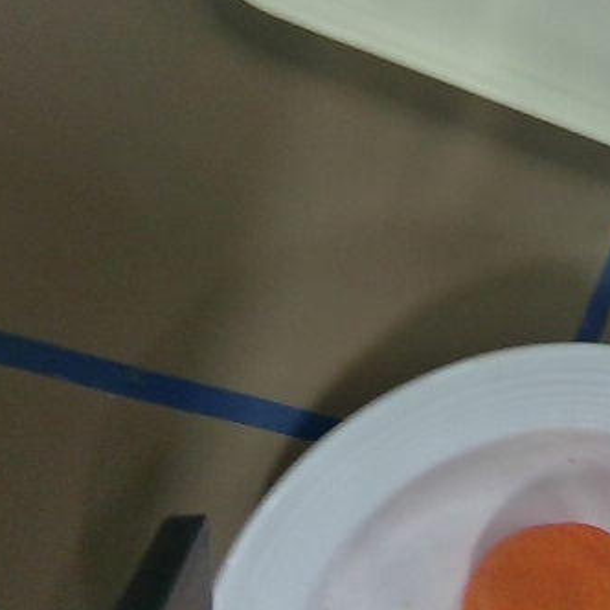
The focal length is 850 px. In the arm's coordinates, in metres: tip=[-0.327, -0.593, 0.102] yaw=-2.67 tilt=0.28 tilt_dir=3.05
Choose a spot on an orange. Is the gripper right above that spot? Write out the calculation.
Orange: pixel (561, 598)
Going straight down, the gripper lands at: (350, 323)
Offset right in the image ≈ 0.052 m
Offset up in the image ≈ -0.075 m
Image right, in the arm's axes = (cos(yaw), sin(yaw)) = (cos(-2.67), sin(-2.67)) = (-0.891, -0.454)
Image up, in the arm's axes = (-sin(yaw), cos(yaw)) = (0.454, -0.891)
Move = offset right × image right + offset up × image up = 0.052 × (-0.891, -0.454) + (-0.075) × (0.454, -0.891) = (-0.080, 0.043) m
Target = tip + move = (-0.327, -0.593) + (-0.080, 0.043) = (-0.407, -0.550) m
Distance to move = √((-0.080)² + 0.043²) = 0.091 m
Lined up (within 0.02 m)? 0.091 ≥ 0.02, so no
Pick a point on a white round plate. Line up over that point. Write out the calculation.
White round plate: pixel (344, 577)
Going straight down, the gripper lands at: (350, 323)
Offset right in the image ≈ -0.009 m
Offset up in the image ≈ -0.079 m
Image right, in the arm's axes = (cos(yaw), sin(yaw)) = (cos(-2.67), sin(-2.67)) = (-0.891, -0.454)
Image up, in the arm's axes = (-sin(yaw), cos(yaw)) = (0.454, -0.891)
Move = offset right × image right + offset up × image up = -0.009 × (-0.891, -0.454) + (-0.079) × (0.454, -0.891) = (-0.028, 0.074) m
Target = tip + move = (-0.327, -0.593) + (-0.028, 0.074) = (-0.355, -0.519) m
Distance to move = √((-0.028)² + 0.074²) = 0.079 m
Lined up before the move (within 0.02 m)? 0.079 ≥ 0.02, so no
